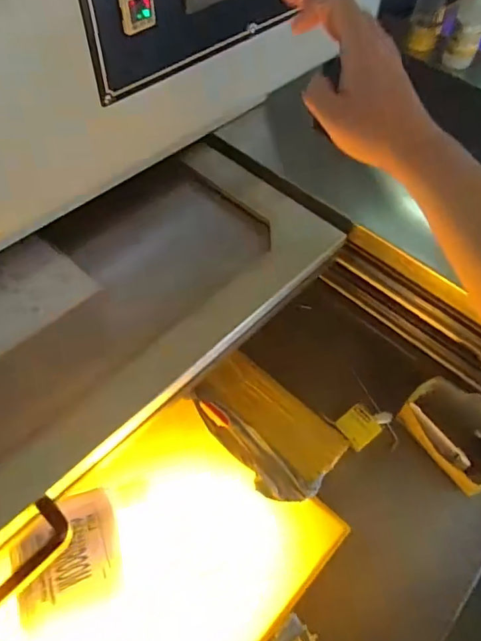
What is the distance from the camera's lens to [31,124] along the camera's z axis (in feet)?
2.072

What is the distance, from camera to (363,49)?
1.104 ft

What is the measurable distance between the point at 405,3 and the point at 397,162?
1.090 meters

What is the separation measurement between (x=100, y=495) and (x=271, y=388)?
1.198ft

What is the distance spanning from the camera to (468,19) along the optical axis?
1114 millimetres

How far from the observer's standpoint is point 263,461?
0.919 m

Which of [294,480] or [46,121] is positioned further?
[294,480]

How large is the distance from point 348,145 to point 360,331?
66.6 centimetres

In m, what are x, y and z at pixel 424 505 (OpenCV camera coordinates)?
(0.355, 0.357, 0.925)

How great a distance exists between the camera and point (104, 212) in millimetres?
883

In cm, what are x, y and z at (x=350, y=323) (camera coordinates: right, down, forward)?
(22.9, 0.7, 100.3)

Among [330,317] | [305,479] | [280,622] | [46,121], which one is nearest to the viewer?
[46,121]

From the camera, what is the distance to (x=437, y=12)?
1157 mm

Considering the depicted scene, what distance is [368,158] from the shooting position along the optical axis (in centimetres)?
37.0

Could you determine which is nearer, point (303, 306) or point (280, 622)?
point (280, 622)

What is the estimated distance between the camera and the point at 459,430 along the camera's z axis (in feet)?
3.049

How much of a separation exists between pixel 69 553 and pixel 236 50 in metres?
0.769

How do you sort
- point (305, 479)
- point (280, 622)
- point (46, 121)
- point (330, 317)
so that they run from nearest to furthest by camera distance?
point (46, 121) < point (280, 622) < point (305, 479) < point (330, 317)

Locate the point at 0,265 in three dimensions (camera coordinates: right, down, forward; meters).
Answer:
(-0.378, -0.087, 0.790)

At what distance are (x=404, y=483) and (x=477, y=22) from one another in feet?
3.492

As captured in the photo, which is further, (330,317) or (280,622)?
(330,317)

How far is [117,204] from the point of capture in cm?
89.8

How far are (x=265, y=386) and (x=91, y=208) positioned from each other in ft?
1.546
